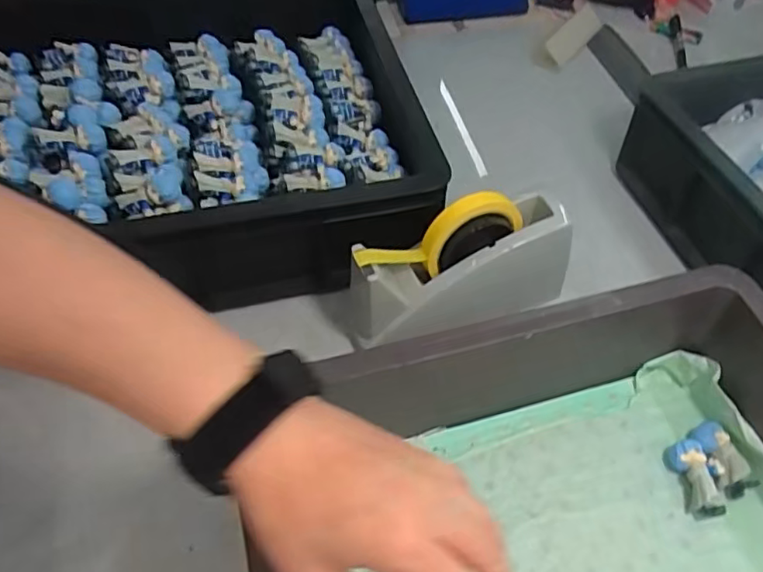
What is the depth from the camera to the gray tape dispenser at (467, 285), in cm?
52.5
